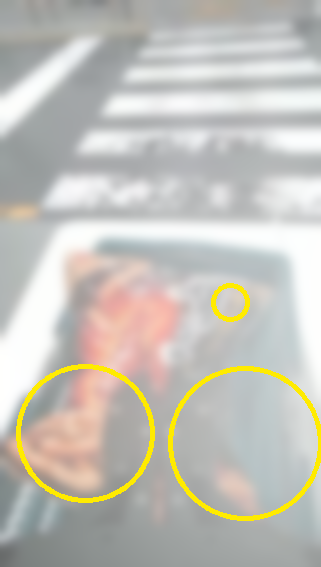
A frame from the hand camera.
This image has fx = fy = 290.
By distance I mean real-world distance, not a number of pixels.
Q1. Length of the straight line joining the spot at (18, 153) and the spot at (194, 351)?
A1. 9.1 feet

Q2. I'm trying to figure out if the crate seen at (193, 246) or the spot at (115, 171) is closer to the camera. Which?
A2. the crate seen at (193, 246)

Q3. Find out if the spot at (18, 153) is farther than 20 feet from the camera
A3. no

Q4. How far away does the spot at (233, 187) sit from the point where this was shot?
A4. 6.2 feet

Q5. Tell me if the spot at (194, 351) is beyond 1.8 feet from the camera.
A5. no

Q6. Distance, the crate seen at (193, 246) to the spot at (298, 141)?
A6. 7.8 feet

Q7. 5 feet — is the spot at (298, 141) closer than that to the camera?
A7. no

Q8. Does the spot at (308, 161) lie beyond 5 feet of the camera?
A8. yes

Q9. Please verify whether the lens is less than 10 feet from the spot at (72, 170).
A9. yes

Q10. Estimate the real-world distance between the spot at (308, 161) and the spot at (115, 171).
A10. 4.5 feet

